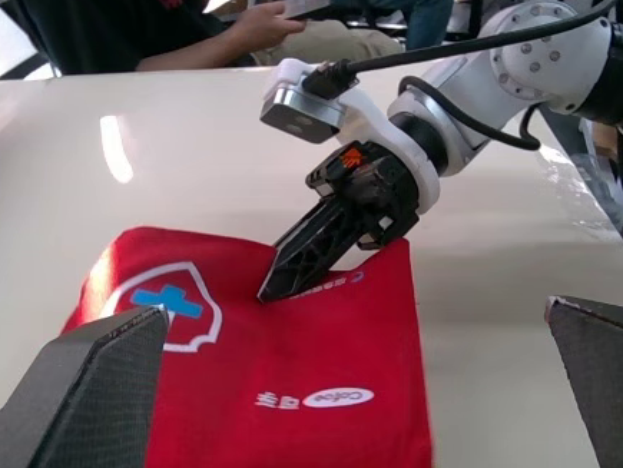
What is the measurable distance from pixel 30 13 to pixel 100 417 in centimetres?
90.6

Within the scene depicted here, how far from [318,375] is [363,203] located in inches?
4.13

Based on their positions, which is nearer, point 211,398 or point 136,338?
point 136,338

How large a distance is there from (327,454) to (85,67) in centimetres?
78.1

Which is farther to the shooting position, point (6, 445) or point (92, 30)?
point (92, 30)

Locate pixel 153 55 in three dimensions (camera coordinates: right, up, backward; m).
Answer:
(-0.247, 0.280, -0.894)

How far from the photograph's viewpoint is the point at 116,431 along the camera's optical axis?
7.5cm

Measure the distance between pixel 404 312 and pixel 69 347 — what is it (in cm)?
20.1

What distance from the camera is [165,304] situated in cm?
26.8

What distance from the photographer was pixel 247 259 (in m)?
0.307

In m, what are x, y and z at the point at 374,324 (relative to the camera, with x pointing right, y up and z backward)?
(0.029, -0.042, -0.260)

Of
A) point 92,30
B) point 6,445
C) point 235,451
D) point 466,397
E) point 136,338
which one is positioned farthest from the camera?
point 92,30

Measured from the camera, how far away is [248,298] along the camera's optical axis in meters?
0.293

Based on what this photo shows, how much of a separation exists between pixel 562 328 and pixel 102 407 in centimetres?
7.8

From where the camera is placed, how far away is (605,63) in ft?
1.026

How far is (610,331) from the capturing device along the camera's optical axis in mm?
83

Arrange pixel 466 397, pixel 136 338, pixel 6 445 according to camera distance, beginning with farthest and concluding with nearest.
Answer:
pixel 466 397
pixel 136 338
pixel 6 445

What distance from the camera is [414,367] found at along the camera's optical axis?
23.4cm

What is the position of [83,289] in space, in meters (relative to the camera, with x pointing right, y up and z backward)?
(-0.117, -0.029, -0.286)

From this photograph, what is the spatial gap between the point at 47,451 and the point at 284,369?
0.190m

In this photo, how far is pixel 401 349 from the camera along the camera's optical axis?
24.3cm

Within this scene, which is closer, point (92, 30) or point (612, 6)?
point (612, 6)

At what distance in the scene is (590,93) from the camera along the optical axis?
321 millimetres
